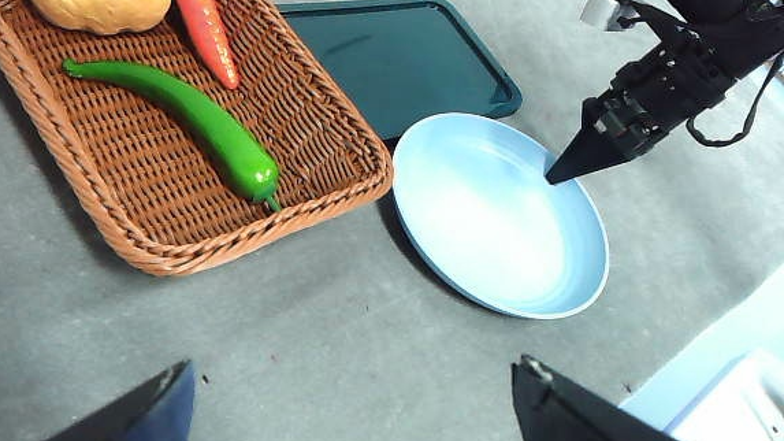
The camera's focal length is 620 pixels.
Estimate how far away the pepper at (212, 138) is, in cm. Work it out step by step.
Actual size ≈ 14.3 cm
Opposite edges: (102, 60), (276, 183)
Size in pixels = √((276 - 102)² + (183 - 60)²) = 213 px
Distance = focal length × actual size / size in pixels = 620 × 14.3 / 213 = 41.6 cm
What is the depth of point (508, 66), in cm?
66.4
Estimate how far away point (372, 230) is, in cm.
46.5
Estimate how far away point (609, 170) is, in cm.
63.4
